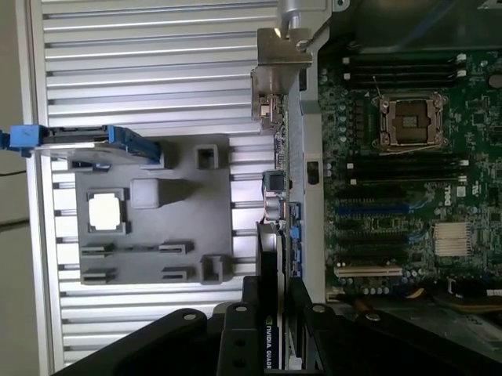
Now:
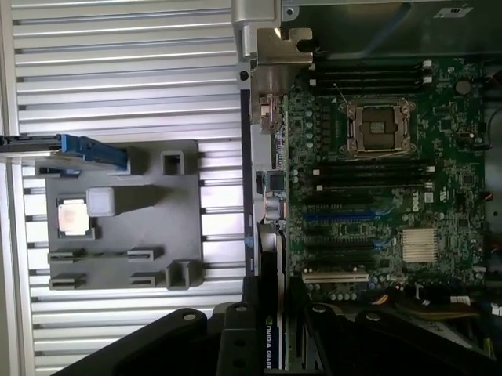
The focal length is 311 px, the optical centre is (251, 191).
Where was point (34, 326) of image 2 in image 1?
[62, 321]
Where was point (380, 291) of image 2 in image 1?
[412, 285]
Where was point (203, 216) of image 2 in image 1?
[233, 211]
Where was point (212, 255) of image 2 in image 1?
[242, 250]
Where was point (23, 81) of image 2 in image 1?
[52, 75]
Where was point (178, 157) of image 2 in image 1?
[211, 151]
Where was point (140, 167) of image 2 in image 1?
[171, 161]
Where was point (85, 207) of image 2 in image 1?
[116, 202]
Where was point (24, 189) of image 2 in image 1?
[53, 183]
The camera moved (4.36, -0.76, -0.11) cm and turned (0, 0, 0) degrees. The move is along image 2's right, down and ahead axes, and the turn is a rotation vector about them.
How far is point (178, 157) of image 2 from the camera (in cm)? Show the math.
Match in image 1: (211, 151)
Lens distortion: small
With the camera's turn undone = (211, 151) rotated by (0, 0, 0) degrees = (211, 151)
Parallax in x = 211 − 178 = 33 px
Pixels from centre = 211 − 251 = -40 px
Depth = (focal length × move right − pixels from centre × move ahead) / parallax = (311 × 4.36 − (-40) × (-0.11)) / 33 = (1355.96 − 4.4) / 33 = 1351.56 / 33 = 41.0 cm
